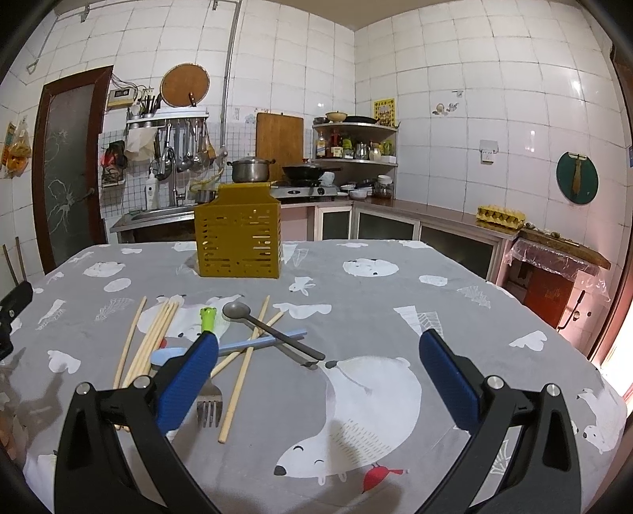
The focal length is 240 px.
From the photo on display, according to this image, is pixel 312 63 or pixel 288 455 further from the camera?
pixel 312 63

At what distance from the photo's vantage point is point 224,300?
338 mm

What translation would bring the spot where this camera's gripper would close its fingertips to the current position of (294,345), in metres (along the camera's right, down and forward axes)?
(-0.023, 0.049, 0.101)

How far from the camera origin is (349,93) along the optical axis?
2063 millimetres

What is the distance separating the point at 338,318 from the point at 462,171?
1.746 metres

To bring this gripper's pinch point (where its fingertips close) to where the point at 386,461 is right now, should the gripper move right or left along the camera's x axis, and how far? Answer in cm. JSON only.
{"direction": "right", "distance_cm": 4.8}

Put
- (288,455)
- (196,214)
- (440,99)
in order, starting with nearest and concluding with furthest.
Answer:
1. (288,455)
2. (196,214)
3. (440,99)

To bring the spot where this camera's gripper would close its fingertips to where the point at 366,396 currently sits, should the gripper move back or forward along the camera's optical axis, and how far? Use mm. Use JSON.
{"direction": "forward", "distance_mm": 57}

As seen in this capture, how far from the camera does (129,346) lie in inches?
8.30

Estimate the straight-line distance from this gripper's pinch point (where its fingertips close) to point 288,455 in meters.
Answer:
0.105

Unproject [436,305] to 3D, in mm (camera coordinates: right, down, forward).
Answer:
(181, 70, 336)

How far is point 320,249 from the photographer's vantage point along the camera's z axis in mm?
564

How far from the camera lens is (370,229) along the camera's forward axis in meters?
1.646

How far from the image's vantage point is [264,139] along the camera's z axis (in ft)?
5.611

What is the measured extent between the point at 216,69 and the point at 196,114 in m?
0.437

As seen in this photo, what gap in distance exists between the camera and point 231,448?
0.130 m

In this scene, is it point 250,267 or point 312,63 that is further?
point 312,63

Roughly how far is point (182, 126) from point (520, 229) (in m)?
2.196

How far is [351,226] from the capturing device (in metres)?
1.733

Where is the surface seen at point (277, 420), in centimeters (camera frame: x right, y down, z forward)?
(-3.2, 12.8, 16.1)

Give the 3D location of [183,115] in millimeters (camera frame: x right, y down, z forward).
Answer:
(-899, -970, 1245)

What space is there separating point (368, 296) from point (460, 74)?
1.991m

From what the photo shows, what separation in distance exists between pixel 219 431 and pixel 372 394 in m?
0.134

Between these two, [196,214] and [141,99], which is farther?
[141,99]

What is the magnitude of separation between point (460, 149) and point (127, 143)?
2269mm

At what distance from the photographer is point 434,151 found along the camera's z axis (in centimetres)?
163.4

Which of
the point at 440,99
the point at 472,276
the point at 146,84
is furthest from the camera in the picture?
the point at 440,99
